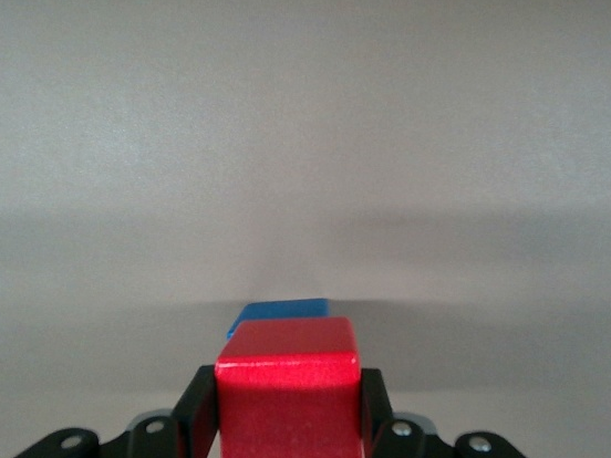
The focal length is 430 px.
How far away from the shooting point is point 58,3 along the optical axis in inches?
9.42

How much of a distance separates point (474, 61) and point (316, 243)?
132 mm

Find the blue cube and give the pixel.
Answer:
(280,312)

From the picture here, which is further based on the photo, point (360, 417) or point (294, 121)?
point (294, 121)

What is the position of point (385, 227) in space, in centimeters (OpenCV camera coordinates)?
(4.6, -0.1, 24.2)

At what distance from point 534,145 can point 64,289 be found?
0.28 m

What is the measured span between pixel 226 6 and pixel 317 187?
0.359 feet

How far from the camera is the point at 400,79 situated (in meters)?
0.23

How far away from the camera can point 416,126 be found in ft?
0.77

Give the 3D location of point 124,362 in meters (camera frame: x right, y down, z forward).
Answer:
(-0.108, 0.080, 0.258)

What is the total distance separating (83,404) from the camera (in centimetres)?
26.3

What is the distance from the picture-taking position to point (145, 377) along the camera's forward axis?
0.26m

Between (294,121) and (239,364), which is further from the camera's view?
(294,121)

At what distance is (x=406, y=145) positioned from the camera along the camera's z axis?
236 millimetres

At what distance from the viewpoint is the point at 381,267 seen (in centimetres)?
24.4

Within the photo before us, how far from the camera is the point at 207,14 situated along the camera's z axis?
235mm

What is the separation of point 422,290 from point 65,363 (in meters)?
0.22

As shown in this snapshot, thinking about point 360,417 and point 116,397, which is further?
point 116,397
